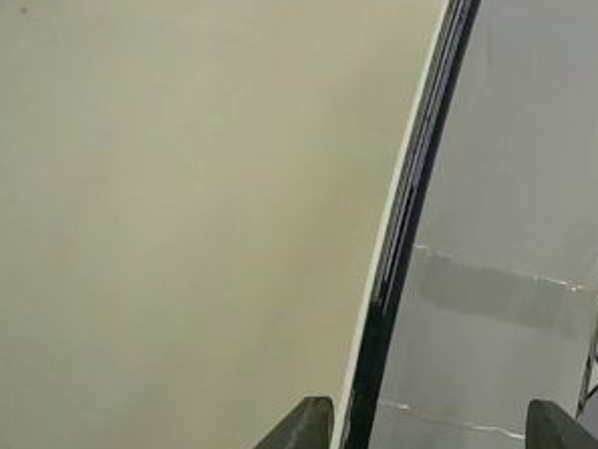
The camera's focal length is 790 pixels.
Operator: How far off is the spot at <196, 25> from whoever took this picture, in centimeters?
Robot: 15.9 centimeters
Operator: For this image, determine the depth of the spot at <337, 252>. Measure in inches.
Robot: 7.7 inches
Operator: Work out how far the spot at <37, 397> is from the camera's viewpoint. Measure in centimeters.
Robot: 14.2 centimeters
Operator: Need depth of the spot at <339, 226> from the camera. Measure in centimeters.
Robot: 19.3 centimeters
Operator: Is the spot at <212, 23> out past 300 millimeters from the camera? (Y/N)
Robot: N
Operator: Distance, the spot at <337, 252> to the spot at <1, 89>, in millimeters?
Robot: 86 millimeters
